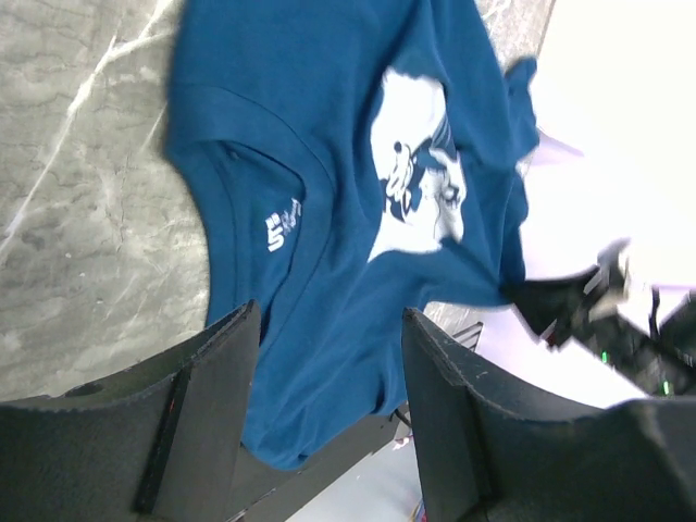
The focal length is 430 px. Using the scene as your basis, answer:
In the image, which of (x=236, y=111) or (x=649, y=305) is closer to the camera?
(x=236, y=111)

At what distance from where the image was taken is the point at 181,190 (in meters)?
0.202

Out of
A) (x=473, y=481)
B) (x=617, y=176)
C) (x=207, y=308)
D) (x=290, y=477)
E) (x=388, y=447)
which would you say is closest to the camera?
(x=473, y=481)

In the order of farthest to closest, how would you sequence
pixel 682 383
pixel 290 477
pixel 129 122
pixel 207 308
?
pixel 682 383 → pixel 290 477 → pixel 207 308 → pixel 129 122

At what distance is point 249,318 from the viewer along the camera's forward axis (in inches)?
5.25

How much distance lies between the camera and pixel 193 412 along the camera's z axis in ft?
0.286

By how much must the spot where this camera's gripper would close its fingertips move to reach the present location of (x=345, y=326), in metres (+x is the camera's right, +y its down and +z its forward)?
(0.005, 0.035, 0.205)

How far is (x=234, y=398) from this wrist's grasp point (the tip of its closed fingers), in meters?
0.045

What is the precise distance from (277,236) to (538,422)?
0.737 feet

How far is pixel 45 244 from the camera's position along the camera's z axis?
0.528 feet

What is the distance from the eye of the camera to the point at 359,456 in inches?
20.24

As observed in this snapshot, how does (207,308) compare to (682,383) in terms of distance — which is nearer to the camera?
(207,308)

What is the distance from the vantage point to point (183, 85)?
0.590 ft

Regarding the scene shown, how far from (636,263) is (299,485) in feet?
1.316

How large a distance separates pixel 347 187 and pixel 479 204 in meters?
0.246

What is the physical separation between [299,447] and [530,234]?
2.145 ft

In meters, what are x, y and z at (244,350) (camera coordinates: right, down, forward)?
(-0.030, 0.026, 0.127)

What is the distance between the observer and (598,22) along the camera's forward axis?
74.3cm

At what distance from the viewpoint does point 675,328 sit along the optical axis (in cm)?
42.4

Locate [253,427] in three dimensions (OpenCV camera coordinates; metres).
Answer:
(-0.065, 0.116, 0.298)

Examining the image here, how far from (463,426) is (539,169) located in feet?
2.775

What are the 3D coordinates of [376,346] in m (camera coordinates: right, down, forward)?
(0.029, 0.079, 0.409)

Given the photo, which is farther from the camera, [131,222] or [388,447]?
[388,447]

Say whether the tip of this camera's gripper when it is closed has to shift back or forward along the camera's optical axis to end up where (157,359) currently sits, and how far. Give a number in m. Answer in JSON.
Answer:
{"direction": "back", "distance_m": 0.056}

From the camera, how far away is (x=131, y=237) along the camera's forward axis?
0.189 meters

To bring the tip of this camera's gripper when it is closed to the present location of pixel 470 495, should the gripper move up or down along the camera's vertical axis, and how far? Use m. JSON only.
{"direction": "down", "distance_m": 0.020}

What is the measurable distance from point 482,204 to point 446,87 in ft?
0.555
